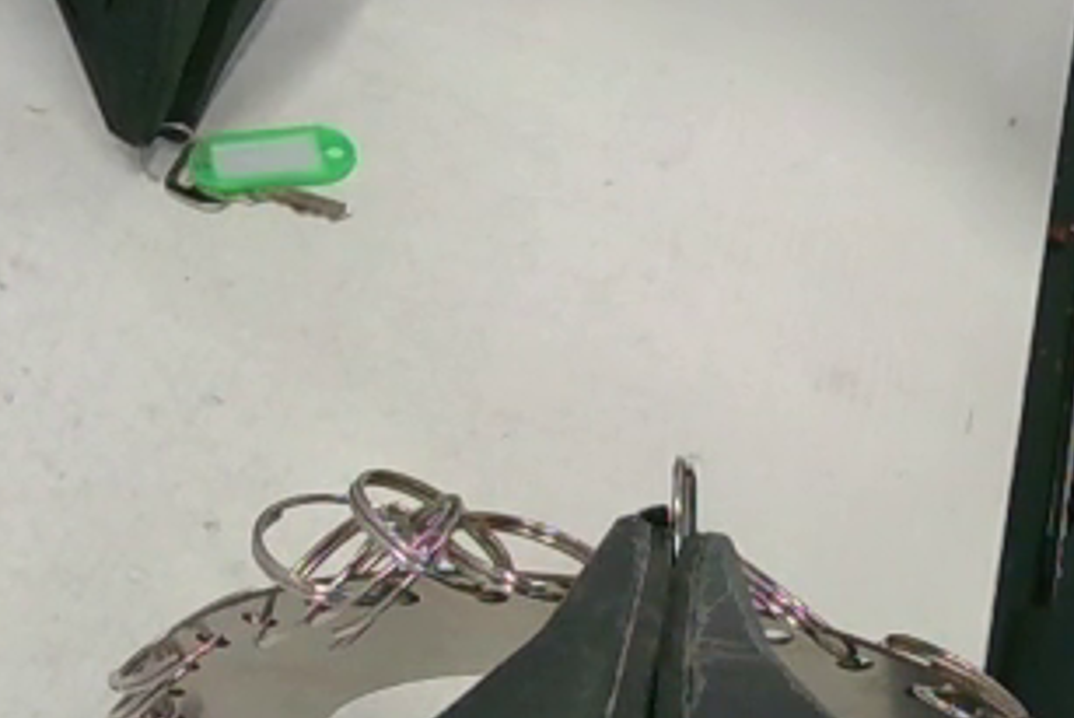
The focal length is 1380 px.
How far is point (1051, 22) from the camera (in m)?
0.534
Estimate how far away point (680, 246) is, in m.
0.433
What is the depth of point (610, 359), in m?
0.405
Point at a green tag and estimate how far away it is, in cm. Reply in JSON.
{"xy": [302, 155], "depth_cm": 41.8}
